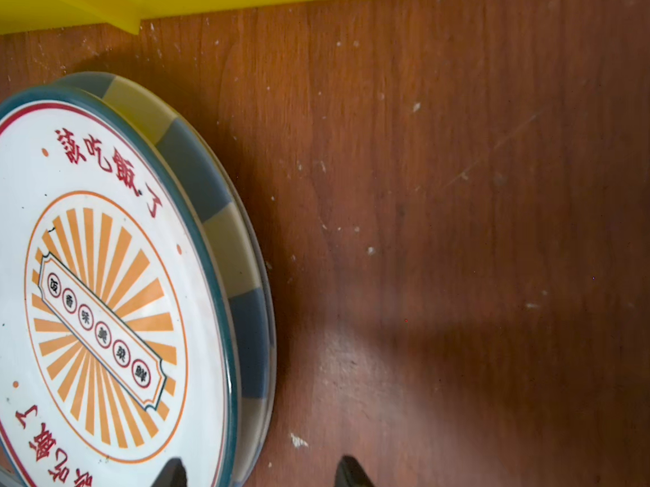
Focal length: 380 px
Q: The spot at pixel [535, 218] from the striped plate seen at [206, 173], distance? (Unit: inches) Just the number.
A: 3.8
Q: The spot at pixel [185, 193] is how far from the spot at pixel [451, 383]? (Unit: inches) Just the number.
A: 3.9
Q: Can you tell how far the spot at pixel [214, 425] is from the camera? (Unit: inches) Just the number.
A: 4.7
Q: Camera-to-spot at pixel [253, 58] range? (Unit: inches) Just the number.
A: 5.4
Q: So how far is the spot at pixel [214, 425] from the spot at pixel [230, 335]? (Unit: inches) Just the number.
A: 1.3
Q: 3 in — is the striped plate seen at [206, 173] closer than that to the camera?
A: No.
Q: What's the depth of the spot at pixel [423, 301] in this frame? (Unit: inches) Just the number.
A: 4.8
Q: What's the z-distance of the spot at pixel [451, 383] from the camera? (Unit: inches) Just the number.
A: 4.8
